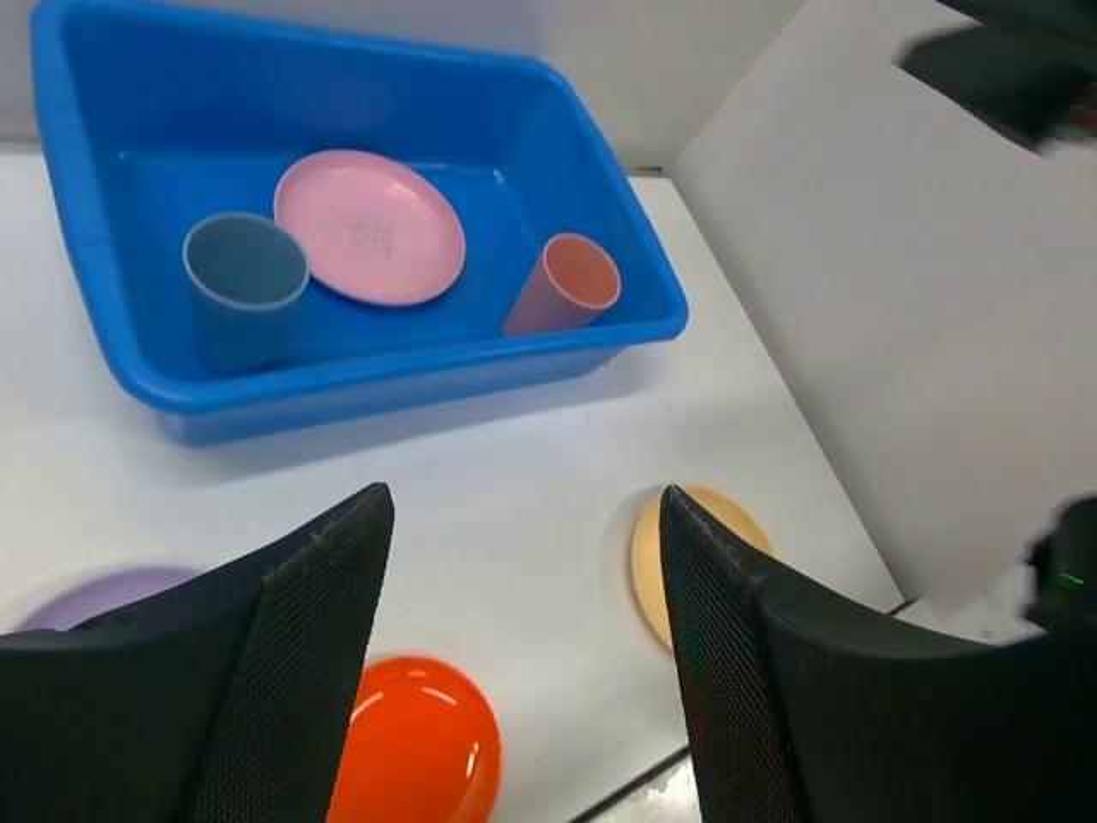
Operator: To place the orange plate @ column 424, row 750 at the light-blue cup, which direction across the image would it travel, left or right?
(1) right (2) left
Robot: (2)
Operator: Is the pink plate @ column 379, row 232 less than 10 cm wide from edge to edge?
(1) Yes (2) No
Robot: (2)
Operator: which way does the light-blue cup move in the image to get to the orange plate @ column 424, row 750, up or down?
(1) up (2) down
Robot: (2)
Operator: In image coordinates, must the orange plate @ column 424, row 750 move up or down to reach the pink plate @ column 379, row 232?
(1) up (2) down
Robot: (1)
